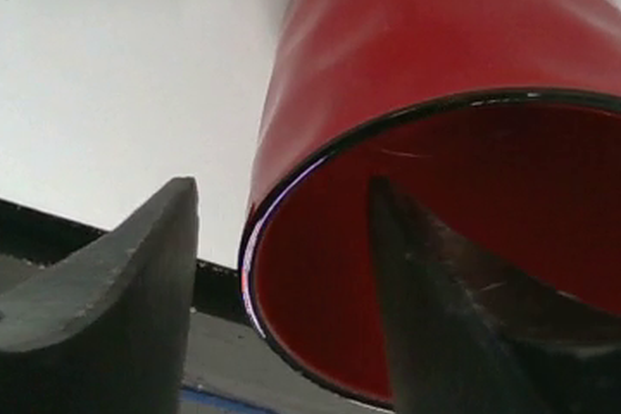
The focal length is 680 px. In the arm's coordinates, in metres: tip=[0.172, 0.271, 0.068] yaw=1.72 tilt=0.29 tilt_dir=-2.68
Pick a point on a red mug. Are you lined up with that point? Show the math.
Red mug: pixel (457, 62)
Going straight down, the gripper lands at: (281, 190)
Error right in the picture ≈ 0.029 m
Error up in the picture ≈ 0.048 m
Picture right, in the arm's axes = (cos(yaw), sin(yaw)) = (cos(1.72), sin(1.72)) = (-0.149, 0.989)
Picture up, in the arm's axes = (-sin(yaw), cos(yaw)) = (-0.989, -0.149)
Move = error right × picture right + error up × picture up = 0.029 × (-0.149, 0.989) + 0.048 × (-0.989, -0.149) = (-0.052, 0.022) m
Target = tip + move = (0.172, 0.271) + (-0.052, 0.022) = (0.120, 0.293) m
Length of the move = √((-0.052)² + 0.022²) = 0.056 m
Lined up (within 0.02 m)? 0.056 ≥ 0.02, so no
